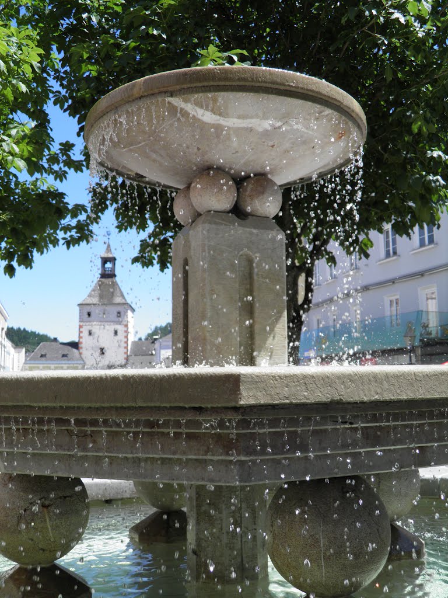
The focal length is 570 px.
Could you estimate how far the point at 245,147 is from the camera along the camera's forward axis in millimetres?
4016

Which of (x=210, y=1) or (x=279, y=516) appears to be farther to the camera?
(x=210, y=1)

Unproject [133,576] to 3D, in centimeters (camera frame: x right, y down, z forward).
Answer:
(-51, 157, 325)

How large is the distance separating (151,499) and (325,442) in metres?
2.21

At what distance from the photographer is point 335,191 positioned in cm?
806

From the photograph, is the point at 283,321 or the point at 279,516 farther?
the point at 283,321

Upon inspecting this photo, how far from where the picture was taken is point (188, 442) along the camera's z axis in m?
2.02

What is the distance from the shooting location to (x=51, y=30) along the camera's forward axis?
27.3 feet

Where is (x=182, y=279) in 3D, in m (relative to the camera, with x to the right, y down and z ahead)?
(-0.31, -0.15, 4.37)

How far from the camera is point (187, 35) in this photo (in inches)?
255

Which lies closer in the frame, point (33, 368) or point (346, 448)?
point (346, 448)

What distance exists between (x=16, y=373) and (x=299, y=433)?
1.12 m

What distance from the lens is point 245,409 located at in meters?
1.88

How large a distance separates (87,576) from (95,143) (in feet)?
9.34

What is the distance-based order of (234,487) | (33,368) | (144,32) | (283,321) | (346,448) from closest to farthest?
(346,448) < (234,487) < (283,321) < (144,32) < (33,368)

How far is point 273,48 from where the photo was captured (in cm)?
796

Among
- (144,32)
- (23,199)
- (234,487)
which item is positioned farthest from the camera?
(23,199)

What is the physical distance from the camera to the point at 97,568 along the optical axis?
3.44 metres

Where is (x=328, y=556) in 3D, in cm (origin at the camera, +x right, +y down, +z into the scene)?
(39, 96, 212)

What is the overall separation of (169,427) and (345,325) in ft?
59.6

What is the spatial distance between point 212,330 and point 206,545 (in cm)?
145

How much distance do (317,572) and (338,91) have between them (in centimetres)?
273

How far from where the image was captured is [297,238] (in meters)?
8.70
